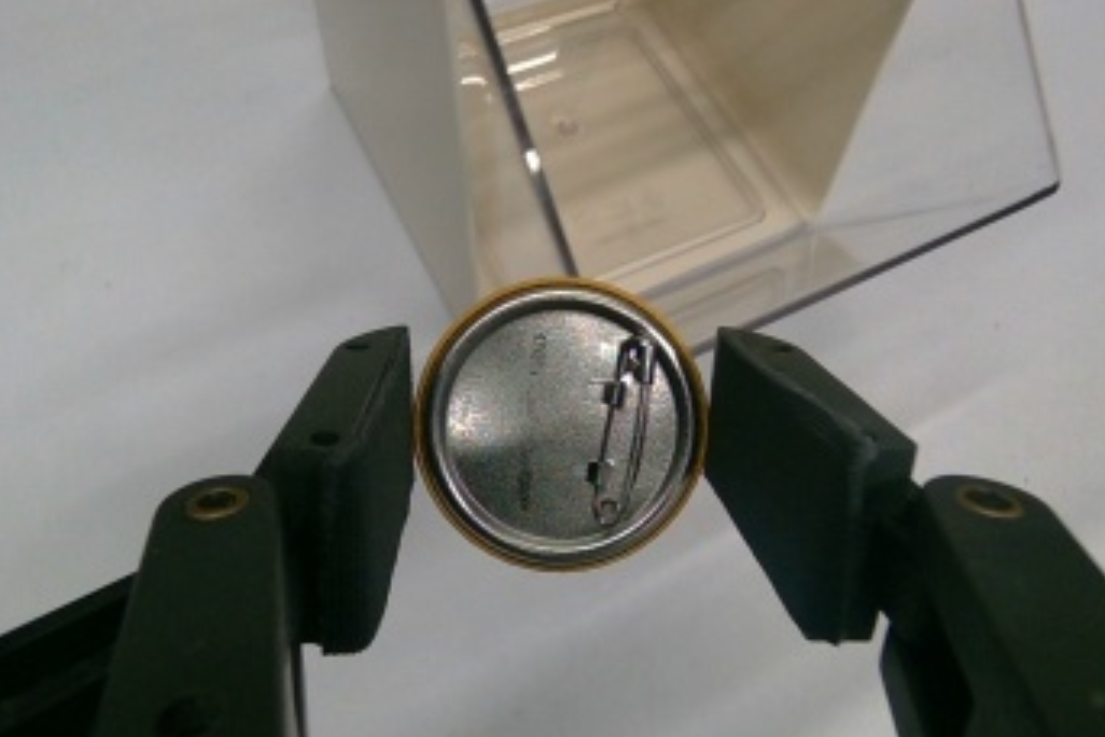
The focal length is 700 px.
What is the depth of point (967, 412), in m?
0.231
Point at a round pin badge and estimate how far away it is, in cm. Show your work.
Pixel: (560, 399)
Edge pixels: (458, 526), (662, 323)
Span in pixels = sqrt((662 - 458)**2 + (526 - 323)**2) = 288 px
Real span ~ 4.3 cm
Depth = focal length * real span / span in pixels = 700 * 4.3 / 288 = 10.5 cm
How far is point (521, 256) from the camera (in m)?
0.232
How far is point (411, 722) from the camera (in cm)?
18.0
